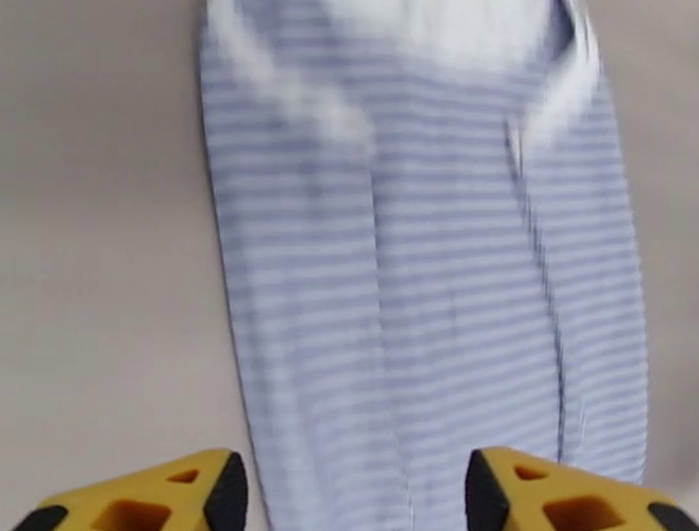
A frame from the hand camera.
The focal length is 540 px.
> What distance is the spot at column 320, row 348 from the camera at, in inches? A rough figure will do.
9 inches
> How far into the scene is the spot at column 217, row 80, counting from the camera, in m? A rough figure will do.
0.22 meters
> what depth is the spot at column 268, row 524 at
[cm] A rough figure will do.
22 centimeters
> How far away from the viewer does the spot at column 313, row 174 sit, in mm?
235 millimeters
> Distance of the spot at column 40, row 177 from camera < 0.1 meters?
no
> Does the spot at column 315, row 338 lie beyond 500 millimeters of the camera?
no
